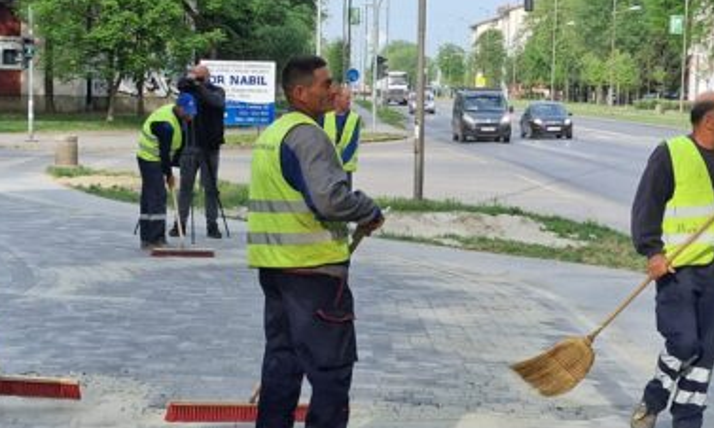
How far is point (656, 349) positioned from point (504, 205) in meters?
11.3

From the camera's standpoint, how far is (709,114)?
651 cm

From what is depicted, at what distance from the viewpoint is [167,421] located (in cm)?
655

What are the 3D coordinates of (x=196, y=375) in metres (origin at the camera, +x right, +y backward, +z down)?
(-0.97, -7.65, 0.98)

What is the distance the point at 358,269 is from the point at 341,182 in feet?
25.0

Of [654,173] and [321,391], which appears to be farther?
[654,173]

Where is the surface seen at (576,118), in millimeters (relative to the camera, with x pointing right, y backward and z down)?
(13173, -76825, -5731)

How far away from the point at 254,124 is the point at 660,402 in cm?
3114

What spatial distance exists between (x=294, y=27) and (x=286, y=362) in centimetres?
5958

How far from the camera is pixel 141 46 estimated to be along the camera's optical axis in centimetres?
4807

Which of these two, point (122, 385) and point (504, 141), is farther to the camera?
point (504, 141)

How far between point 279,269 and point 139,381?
2405 mm

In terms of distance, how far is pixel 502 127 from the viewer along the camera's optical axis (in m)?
45.4

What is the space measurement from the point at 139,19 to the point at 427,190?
25835 millimetres

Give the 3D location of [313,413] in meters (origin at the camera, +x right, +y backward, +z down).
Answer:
(-0.19, -5.42, 0.85)

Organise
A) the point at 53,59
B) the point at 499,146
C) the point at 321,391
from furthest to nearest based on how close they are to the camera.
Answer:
the point at 53,59 → the point at 499,146 → the point at 321,391

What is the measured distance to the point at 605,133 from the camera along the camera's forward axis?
52882 mm

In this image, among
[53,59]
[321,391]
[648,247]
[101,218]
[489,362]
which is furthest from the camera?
[53,59]

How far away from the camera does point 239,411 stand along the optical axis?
6.54 metres

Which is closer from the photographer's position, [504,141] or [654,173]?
[654,173]

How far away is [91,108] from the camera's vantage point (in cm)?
6244

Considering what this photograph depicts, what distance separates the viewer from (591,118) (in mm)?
77221

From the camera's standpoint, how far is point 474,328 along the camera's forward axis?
9706mm
